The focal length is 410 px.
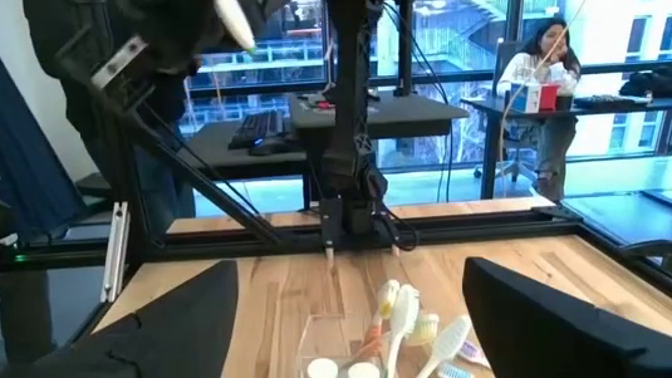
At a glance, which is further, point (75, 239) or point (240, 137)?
point (240, 137)

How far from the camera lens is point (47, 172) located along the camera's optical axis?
8.539 feet

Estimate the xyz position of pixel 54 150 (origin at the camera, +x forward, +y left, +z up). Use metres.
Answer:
(2.729, 1.954, 0.271)

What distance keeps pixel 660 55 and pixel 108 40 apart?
14.910 ft

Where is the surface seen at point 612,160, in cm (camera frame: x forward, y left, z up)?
(373.6, -248.2, 25.7)

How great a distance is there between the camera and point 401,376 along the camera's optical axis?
403mm

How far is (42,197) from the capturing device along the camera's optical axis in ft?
8.352

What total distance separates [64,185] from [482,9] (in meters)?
3.574

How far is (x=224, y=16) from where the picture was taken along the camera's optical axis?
27.3 cm

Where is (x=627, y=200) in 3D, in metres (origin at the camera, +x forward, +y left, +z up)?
(3.096, -2.175, -0.087)

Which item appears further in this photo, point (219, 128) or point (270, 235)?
point (219, 128)

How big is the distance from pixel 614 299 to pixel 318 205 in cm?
49.7

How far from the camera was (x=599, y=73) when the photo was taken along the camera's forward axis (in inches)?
141.33

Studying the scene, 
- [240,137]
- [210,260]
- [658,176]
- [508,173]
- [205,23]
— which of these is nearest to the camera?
[205,23]

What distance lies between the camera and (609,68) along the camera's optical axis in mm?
3604

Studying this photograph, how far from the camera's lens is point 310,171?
3.387 feet

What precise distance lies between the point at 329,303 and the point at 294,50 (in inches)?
122.57

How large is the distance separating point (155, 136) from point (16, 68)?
257.9 cm

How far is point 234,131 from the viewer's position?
4.137ft

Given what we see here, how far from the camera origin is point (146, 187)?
627 mm

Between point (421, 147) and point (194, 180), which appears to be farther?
point (421, 147)

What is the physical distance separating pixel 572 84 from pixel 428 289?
224.8 centimetres

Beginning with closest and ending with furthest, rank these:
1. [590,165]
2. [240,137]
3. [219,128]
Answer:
1. [240,137]
2. [219,128]
3. [590,165]
